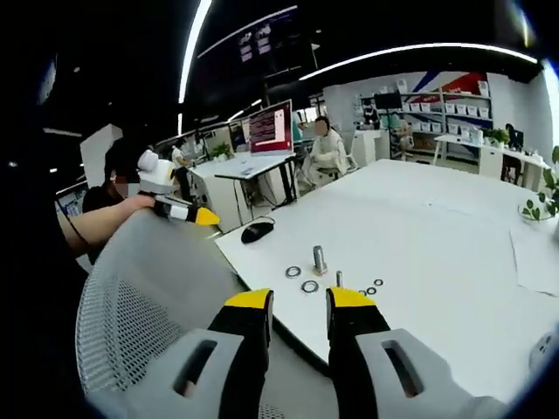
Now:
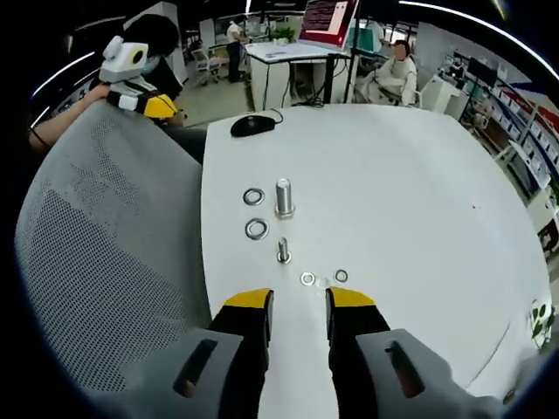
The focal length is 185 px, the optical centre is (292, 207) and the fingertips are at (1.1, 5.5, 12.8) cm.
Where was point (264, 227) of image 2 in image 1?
[315, 283]
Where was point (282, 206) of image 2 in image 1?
[319, 266]
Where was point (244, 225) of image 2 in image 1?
[300, 288]
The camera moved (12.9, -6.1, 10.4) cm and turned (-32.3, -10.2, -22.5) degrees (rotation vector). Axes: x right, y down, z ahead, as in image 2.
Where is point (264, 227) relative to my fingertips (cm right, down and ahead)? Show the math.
Same point in image 1: (315, 283)
Lens distortion: small
Corrected for the turn = (315, 283) rotated by (32.3, 10.2, 22.5) degrees = (337, 187)
Parallax in x = 337 − 264 = 73 px
Pixels from centre = 337 − 292 = 45 px
Depth = (focal length × move right − pixels from centre × move ahead) ÷ parallax = (185 × 12.9 − 45 × 10.4) ÷ 73 = (2386.5 − 468) ÷ 73 = 1918.5 ÷ 73 = 26.3 cm
Right of the camera = (x − centre x) × depth ÷ focal length = (264 − 292) × 26.3 ÷ 185 = -4.0 cm
Down from the camera = (y − centre y) × depth ÷ focal length = (227 − 207) × 26.3 ÷ 185 = 2.8 cm
Offset = (right, down, depth) − fingertips = (-4.0, 2.8, 26.3) − (1.1, 5.5, 12.8) = (-5.1, -2.7, 13.5) cm
Is that point where the fingertips would close? no
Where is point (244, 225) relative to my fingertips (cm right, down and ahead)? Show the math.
Same point in image 1: (300, 288)
Lens distortion: small
Corrected for the turn = (300, 288) rotated by (32.3, 10.2, 22.5) degrees = (322, 185)
Parallax in x = 322 − 244 = 78 px
Pixels from centre = 322 − 292 = 30 px
Depth = (focal length × move right − pixels from centre × move ahead) ÷ parallax = (185 × 12.9 − 30 × 10.4) ÷ 78 = (2386.5 − 312) ÷ 78 = 2074.5 ÷ 78 = 26.6 cm
Right of the camera ≈ -7.1 cm
Down from the camera ≈ 2.7 cm
Offset = (right, down, depth) − fingertips = (-7.1, 2.7, 26.6) − (1.1, 5.5, 12.8) = (-8.2, -2.8, 13.8) cm
Is that point where the fingertips would close? no
